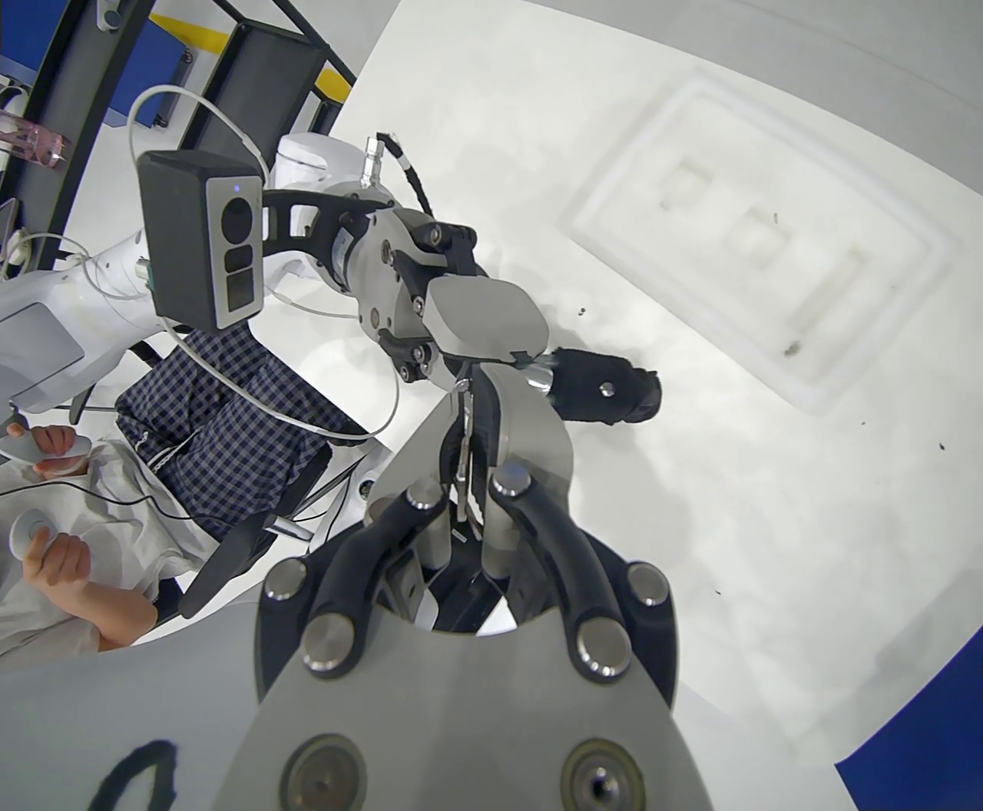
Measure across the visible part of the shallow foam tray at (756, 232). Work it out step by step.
Physical span ≈ 22.4 cm
Edges: (692, 326), (828, 146)
Apparent span = √((828 - 692)² + (326 - 146)²) = 226 px
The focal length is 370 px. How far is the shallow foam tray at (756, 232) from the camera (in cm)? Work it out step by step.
Distance = focal length · physical span / apparent span = 370 · 22.4 / 226 = 36.7 cm
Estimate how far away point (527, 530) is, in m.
0.078
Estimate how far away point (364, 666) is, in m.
0.056
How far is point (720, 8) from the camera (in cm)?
85.6
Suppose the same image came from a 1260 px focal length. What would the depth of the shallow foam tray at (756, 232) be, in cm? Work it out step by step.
Distance = focal length · physical span / apparent span = 1260 · 22.4 / 226 = 124.9 cm
